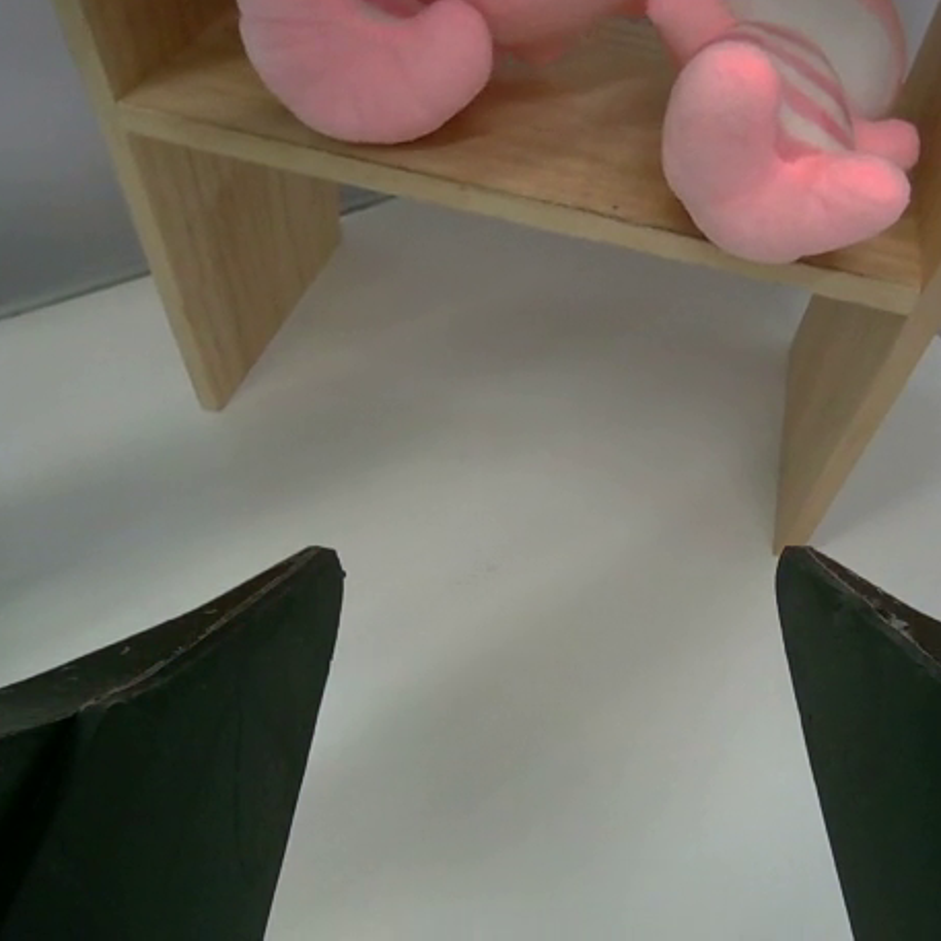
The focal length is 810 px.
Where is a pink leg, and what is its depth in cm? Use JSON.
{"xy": [369, 60], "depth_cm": 32.8}
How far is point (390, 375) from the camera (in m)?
0.566
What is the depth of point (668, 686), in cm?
44.7
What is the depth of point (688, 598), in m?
0.484
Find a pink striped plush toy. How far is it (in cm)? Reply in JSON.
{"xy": [787, 163], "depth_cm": 30.0}
